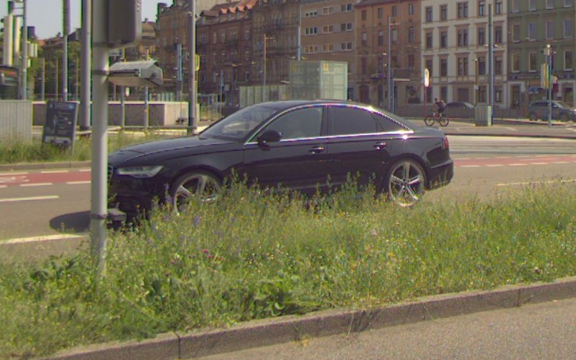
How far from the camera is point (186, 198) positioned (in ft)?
22.9

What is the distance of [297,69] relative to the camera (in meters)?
54.2

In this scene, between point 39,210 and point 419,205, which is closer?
point 419,205

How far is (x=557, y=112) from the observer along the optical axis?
53.2 meters

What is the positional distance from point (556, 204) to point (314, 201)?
250cm

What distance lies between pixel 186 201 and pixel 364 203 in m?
1.84

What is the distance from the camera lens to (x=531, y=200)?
764cm

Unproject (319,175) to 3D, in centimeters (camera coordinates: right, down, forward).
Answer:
(34, -5, 755)

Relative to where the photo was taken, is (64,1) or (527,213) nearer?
(527,213)

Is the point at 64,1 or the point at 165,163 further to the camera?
the point at 64,1

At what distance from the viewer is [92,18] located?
5262mm

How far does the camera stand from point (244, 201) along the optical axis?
720 cm

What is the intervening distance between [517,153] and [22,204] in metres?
12.3

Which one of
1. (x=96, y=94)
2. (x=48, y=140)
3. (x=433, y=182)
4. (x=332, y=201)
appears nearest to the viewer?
(x=96, y=94)

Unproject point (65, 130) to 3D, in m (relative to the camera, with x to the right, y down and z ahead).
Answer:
(-4.66, -1.04, 16.08)

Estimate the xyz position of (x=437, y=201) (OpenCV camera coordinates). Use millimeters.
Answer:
(1591, 220, 7728)

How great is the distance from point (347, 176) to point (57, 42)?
10.6 meters

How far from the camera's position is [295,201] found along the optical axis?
297 inches

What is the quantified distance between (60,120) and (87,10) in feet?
37.4

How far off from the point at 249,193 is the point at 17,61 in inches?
637

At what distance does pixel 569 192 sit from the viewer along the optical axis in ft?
25.5

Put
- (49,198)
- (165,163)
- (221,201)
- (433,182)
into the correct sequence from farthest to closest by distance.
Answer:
(49,198)
(165,163)
(433,182)
(221,201)

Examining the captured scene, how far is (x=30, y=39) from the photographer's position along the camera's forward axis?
21.8 meters
